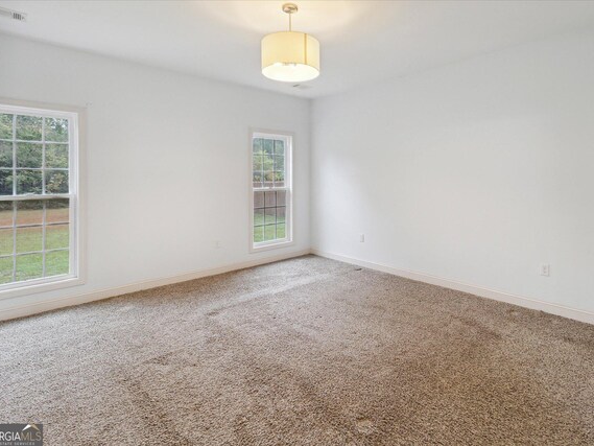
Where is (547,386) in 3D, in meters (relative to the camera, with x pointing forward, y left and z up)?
(2.21, -1.61, -1.05)

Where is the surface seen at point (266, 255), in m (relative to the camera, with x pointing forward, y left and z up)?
(5.57, 0.47, -0.51)

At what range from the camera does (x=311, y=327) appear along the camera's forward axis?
320 cm

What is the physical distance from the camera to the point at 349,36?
328cm

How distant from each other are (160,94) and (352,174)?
2.82 meters

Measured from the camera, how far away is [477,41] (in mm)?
3385

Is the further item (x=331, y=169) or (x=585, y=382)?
(x=331, y=169)

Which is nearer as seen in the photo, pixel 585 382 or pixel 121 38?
pixel 585 382

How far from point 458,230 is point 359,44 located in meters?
2.35

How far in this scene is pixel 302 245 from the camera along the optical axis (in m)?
6.07

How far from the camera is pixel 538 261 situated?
3.48 metres

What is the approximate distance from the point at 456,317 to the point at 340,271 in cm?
196

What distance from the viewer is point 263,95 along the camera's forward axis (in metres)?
5.32

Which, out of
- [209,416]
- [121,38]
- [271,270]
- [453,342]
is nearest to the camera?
[209,416]

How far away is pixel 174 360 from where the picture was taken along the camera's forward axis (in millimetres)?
2643

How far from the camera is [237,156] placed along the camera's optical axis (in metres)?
5.10

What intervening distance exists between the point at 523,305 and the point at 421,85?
282 cm

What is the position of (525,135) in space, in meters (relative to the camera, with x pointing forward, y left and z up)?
(3.48, -2.30, 0.88)

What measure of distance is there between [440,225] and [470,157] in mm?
876

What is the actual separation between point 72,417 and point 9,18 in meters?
3.14

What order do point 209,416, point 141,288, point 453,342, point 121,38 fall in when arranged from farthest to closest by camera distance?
1. point 141,288
2. point 121,38
3. point 453,342
4. point 209,416

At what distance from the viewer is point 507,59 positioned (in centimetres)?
357
